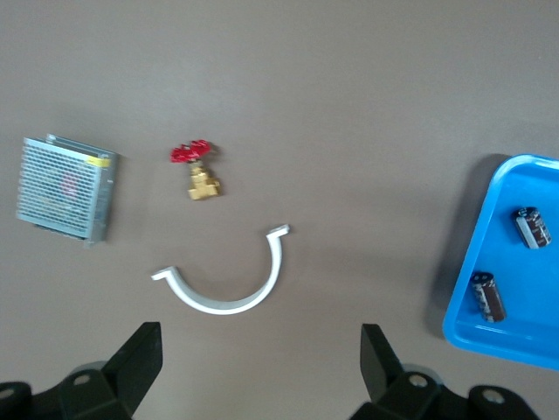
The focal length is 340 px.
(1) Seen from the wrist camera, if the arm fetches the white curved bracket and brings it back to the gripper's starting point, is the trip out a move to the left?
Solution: yes
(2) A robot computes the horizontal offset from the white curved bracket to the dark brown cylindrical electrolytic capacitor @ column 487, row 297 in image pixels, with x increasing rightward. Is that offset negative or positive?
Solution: positive
